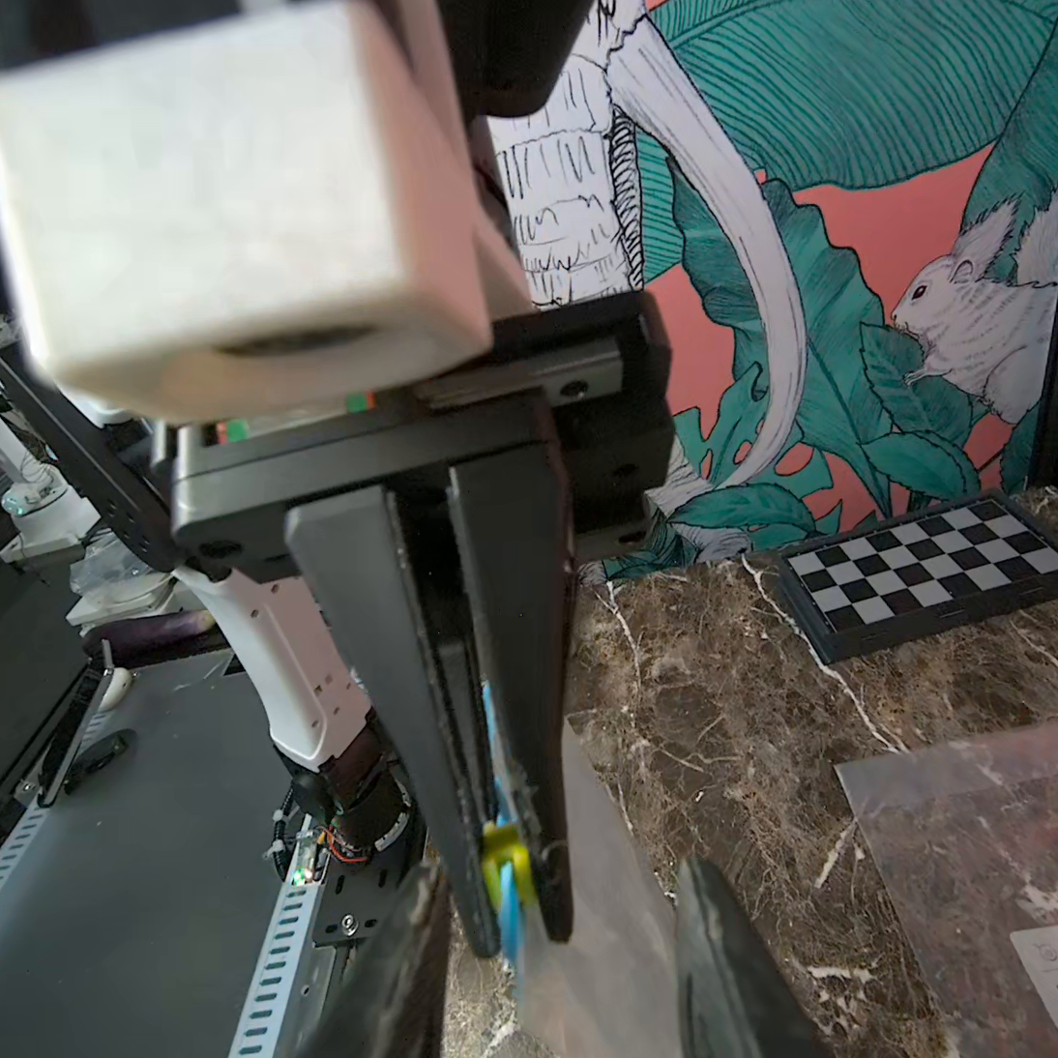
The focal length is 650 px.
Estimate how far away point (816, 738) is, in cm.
56.8
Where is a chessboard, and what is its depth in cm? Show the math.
Pixel: (954, 564)
Opposite edges: (793, 609), (1049, 537)
Apparent span = √((1049 − 793)² + (609 − 537)²) = 266 px
Physical span ≈ 24.8 cm
Distance from the camera = focal length × physical span / apparent span = 650 × 24.8 / 266 = 60.6 cm
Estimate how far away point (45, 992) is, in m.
0.57
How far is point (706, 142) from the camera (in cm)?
58.8
